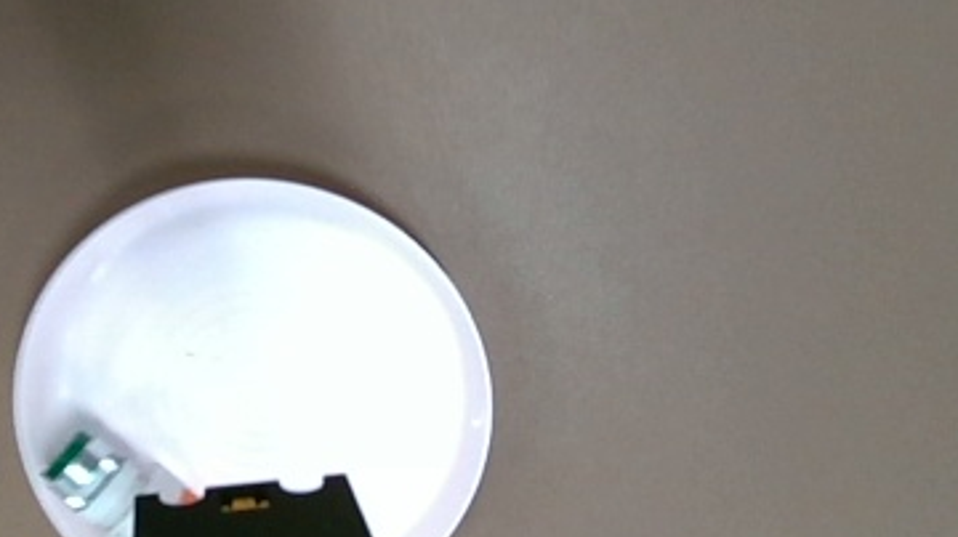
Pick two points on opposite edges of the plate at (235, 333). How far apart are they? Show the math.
Real size: about 18.4 cm
Opposite edges: (17, 374), (488, 378)
Size in the image = sqrt((488 - 17)^2 + (378 - 374)^2) = 471 px
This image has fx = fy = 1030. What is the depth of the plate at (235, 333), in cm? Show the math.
Depth = focal length * real size / size in the image = 1030 * 18.4 / 471 = 40.2 cm
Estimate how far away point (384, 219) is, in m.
0.40
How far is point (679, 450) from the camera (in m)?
0.42
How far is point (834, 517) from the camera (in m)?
0.42
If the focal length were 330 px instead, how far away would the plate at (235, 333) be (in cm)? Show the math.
Depth = focal length * real size / size in the image = 330 * 18.4 / 471 = 12.9 cm
